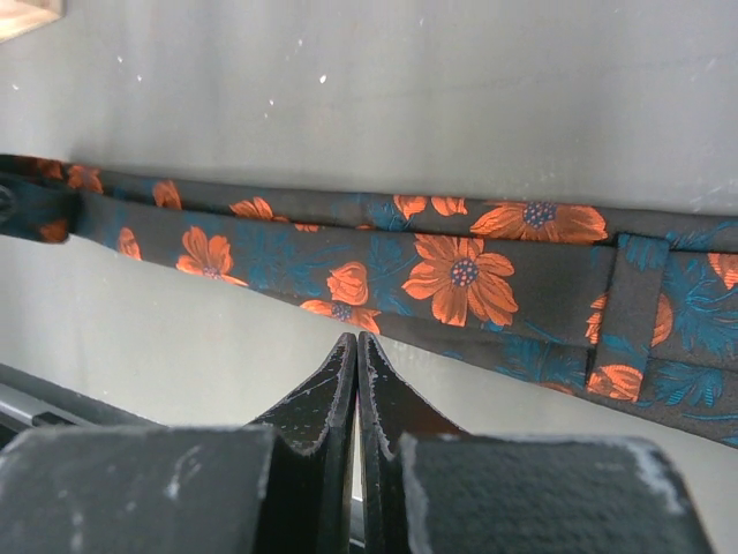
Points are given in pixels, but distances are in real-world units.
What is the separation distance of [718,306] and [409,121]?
0.118 metres

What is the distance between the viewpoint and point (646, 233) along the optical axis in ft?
0.437

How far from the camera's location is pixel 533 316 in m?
0.149

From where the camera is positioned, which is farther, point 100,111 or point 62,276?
point 62,276

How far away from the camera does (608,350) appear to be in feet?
0.443

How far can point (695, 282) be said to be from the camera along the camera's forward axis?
0.414 feet

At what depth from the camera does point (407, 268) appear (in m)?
0.173

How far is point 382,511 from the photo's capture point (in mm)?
52

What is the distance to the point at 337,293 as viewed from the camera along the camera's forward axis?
189 mm

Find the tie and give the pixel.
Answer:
(461,271)

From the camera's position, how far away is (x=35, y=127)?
0.320 m

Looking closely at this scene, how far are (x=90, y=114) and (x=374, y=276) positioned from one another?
0.759ft

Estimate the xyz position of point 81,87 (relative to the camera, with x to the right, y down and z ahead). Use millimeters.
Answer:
(-183, -123, 284)

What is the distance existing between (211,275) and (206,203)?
0.123 ft

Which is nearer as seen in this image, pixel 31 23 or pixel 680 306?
pixel 680 306

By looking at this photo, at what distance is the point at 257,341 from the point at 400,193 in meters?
0.111

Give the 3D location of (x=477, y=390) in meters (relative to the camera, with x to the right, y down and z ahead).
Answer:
(0.043, 0.043, 0.176)

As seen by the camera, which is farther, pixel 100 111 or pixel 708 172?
pixel 100 111
